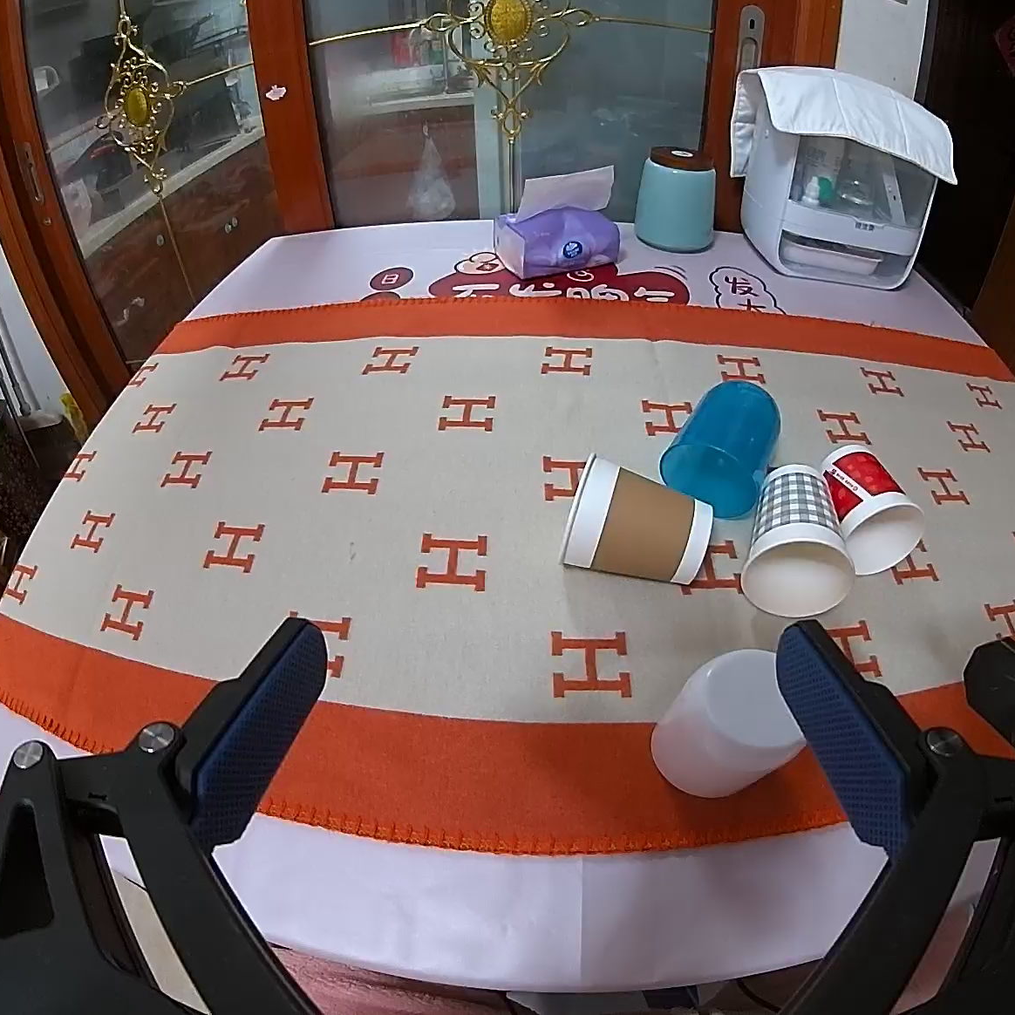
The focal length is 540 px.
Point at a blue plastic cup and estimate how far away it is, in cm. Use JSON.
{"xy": [723, 440], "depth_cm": 34.3}
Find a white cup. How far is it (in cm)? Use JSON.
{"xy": [723, 724], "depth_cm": 19.1}
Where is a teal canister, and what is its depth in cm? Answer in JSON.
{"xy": [675, 200], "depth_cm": 62.2}
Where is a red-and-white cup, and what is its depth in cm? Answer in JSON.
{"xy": [871, 506], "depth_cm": 30.0}
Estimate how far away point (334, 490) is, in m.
0.389
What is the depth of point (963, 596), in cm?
31.5
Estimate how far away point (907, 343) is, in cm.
55.1
